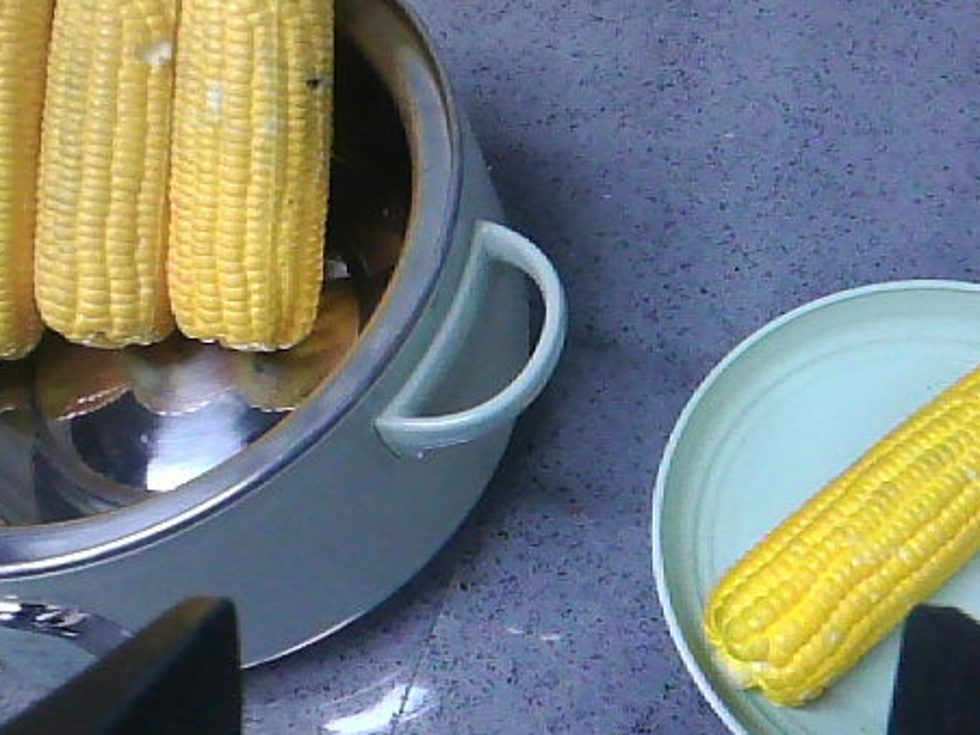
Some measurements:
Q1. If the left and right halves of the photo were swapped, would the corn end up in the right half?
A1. no

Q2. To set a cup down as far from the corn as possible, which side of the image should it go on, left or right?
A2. left

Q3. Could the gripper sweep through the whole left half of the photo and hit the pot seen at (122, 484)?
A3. yes

